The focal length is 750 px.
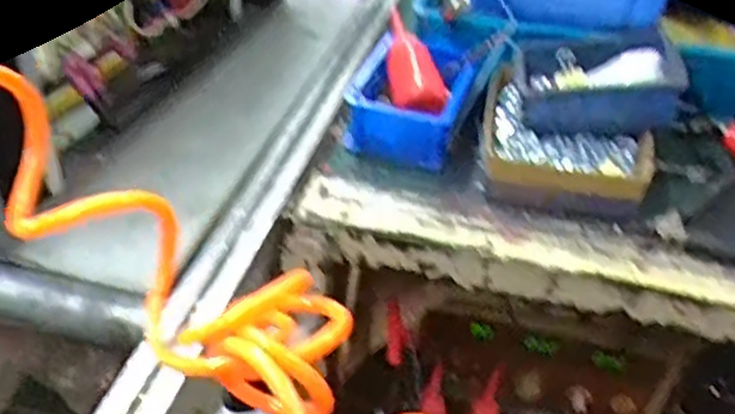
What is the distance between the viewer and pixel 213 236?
64.0 centimetres

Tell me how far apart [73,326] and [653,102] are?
541 mm

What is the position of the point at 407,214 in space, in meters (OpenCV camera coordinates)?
(0.034, 0.007, 0.641)

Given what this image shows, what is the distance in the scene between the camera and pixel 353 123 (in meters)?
0.706

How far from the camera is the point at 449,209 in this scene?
0.656 metres

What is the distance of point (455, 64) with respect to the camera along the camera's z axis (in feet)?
2.455

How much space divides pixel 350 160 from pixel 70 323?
27.8 cm

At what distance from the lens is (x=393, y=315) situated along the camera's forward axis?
0.703 meters

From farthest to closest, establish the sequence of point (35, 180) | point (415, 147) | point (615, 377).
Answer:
point (615, 377), point (415, 147), point (35, 180)

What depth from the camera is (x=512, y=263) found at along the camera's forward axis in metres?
0.606

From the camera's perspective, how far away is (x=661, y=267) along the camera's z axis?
1.970 ft

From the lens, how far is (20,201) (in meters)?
0.363

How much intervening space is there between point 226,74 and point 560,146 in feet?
1.333

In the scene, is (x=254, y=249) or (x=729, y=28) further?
(x=729, y=28)

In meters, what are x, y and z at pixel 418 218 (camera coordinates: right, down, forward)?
(0.043, 0.010, 0.636)

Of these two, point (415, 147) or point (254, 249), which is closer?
point (254, 249)

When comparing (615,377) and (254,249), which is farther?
(615,377)

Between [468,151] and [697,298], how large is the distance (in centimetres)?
23.7

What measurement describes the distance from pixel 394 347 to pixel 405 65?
27.3 cm

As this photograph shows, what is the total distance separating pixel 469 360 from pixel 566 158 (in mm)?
374

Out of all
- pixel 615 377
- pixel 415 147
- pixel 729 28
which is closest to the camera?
pixel 415 147

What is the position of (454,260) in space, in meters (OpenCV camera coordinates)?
(0.071, 0.043, 0.609)

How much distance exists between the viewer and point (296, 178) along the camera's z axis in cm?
69.0
